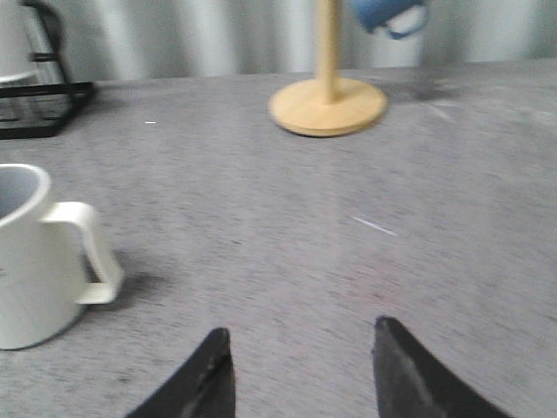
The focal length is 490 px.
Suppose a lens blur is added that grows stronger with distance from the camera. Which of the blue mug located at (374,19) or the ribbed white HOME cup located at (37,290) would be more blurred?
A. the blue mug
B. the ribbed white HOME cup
A
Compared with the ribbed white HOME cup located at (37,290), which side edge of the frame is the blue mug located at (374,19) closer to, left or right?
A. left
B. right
B
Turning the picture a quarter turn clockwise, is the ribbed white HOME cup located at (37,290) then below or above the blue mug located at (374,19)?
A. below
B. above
B
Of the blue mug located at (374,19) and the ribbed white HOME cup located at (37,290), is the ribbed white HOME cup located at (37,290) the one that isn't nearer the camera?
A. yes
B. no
B
